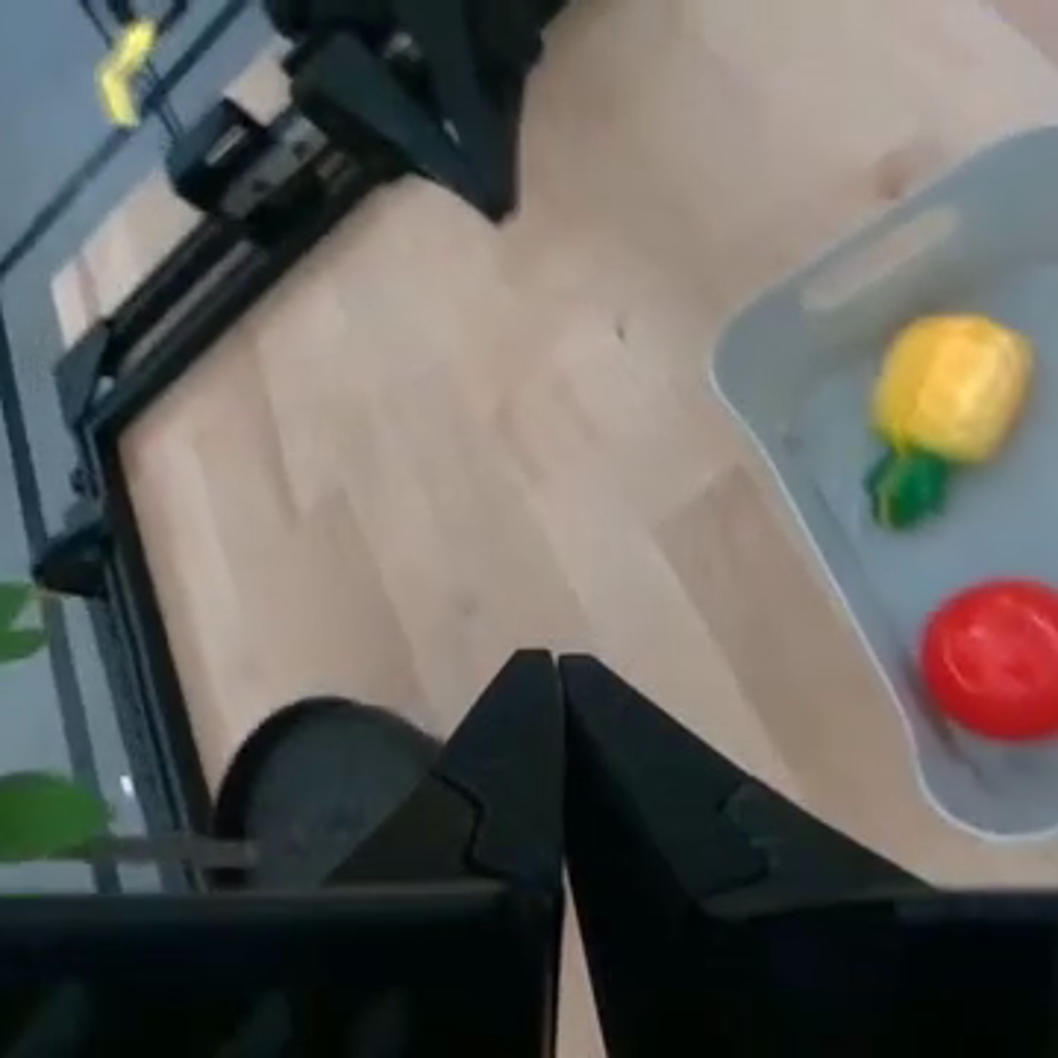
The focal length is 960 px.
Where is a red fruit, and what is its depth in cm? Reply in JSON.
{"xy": [1009, 642], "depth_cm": 29.7}
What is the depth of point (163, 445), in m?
0.624
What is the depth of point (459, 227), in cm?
51.8
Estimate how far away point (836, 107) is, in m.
0.410
